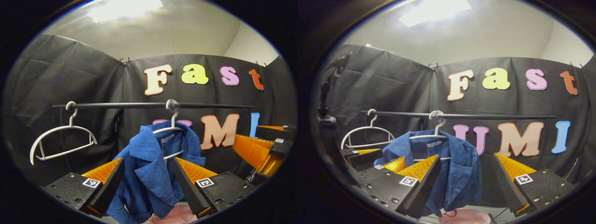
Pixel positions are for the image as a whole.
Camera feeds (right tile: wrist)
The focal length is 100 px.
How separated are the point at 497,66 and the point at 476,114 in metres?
0.556

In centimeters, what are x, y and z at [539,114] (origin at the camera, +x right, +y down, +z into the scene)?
(64.5, 1.4, 47.5)

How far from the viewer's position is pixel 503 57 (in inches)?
28.60

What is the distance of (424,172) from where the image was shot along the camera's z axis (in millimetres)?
91

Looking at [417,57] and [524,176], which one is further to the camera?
[417,57]

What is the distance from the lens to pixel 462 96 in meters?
0.834

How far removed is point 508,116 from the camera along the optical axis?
0.288m

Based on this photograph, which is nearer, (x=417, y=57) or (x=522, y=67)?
(x=522, y=67)

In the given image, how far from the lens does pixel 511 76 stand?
25.55 inches

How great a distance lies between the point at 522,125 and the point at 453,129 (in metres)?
0.557

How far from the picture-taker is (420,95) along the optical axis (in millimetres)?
945

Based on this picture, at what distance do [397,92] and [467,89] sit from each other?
61.6 cm

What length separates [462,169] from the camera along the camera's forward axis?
0.890 feet

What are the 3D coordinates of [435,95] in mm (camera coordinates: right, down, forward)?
(-125, -184, 999)

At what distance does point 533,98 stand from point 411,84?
3.481 ft

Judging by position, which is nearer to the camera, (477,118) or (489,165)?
(477,118)

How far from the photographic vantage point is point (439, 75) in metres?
1.056
